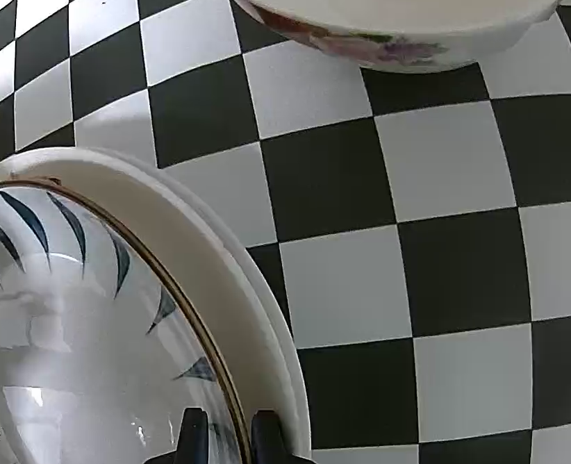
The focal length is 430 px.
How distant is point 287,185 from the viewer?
0.15 m

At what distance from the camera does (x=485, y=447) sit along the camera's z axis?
0.13 metres

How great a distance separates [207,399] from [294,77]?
0.12m

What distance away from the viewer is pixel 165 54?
0.554 ft

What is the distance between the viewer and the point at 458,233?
0.14 metres

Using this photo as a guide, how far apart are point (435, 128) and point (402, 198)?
0.03 m

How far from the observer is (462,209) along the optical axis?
13.6 cm

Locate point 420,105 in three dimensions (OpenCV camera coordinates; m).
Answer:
(0.048, -0.045, 0.141)

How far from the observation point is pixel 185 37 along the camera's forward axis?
0.547ft

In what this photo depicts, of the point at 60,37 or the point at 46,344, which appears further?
the point at 60,37

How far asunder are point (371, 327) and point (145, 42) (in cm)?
15.1

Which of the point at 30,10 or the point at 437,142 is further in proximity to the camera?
the point at 30,10

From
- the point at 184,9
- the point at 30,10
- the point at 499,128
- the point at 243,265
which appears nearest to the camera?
the point at 243,265

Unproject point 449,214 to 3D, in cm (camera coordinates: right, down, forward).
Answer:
(5.5, -0.8, 13.7)

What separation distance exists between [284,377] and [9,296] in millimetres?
122

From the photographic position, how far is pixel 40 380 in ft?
0.49

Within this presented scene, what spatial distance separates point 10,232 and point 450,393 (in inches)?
6.71

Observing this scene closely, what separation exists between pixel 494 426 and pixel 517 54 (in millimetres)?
133

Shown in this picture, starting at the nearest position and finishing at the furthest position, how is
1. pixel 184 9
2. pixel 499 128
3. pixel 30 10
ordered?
pixel 499 128 < pixel 184 9 < pixel 30 10

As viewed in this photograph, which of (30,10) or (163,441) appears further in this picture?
(30,10)

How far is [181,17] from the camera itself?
0.17m

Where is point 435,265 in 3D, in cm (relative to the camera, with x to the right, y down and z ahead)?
(5.0, 1.0, 13.7)

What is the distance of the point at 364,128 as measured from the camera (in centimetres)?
14.6
